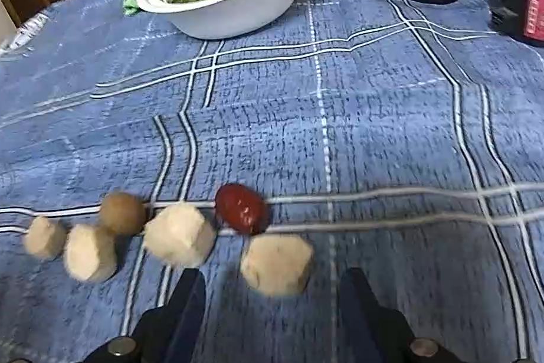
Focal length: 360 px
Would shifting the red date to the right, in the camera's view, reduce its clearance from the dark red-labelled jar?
Yes.
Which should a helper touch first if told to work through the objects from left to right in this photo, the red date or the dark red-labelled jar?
The red date.
